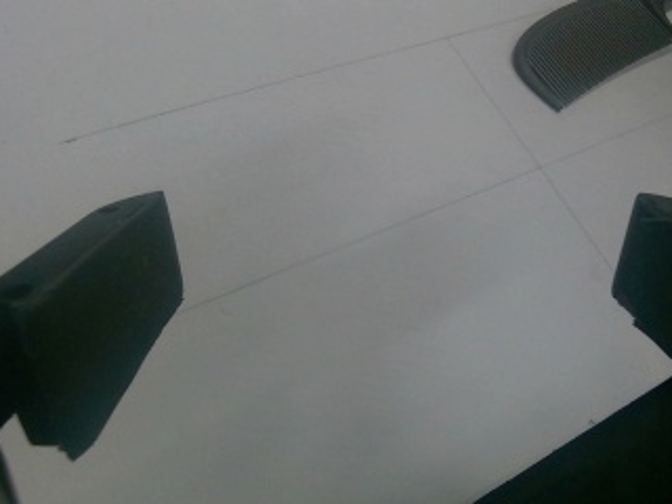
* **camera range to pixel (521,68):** 23.9 cm.
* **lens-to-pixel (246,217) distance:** 19.4 cm.
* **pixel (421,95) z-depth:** 23.1 cm.
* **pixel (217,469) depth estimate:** 15.4 cm.
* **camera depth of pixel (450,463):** 16.0 cm.
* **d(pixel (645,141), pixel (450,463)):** 19.5 cm.
